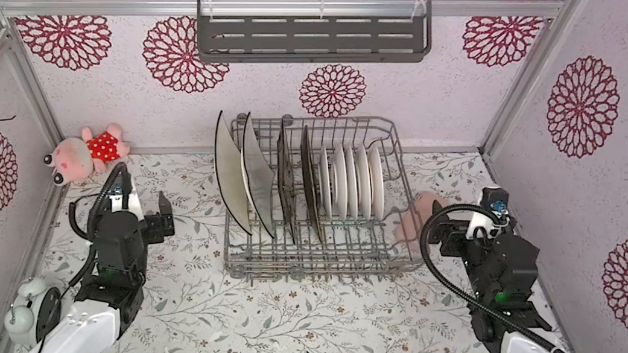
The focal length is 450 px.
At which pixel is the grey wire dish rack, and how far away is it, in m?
(297, 207), 1.097 m
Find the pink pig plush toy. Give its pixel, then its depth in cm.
(73, 160), 112.1 cm
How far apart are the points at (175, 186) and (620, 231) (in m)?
0.95
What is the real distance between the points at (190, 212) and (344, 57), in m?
0.51
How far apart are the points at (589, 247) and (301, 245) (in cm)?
59.0
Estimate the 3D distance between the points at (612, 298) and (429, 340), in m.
0.35
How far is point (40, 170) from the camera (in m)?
1.15
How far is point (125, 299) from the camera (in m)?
0.63
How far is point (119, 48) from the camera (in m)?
1.04
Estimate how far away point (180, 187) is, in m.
1.16
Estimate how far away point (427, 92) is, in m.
1.15
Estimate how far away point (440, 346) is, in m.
0.89
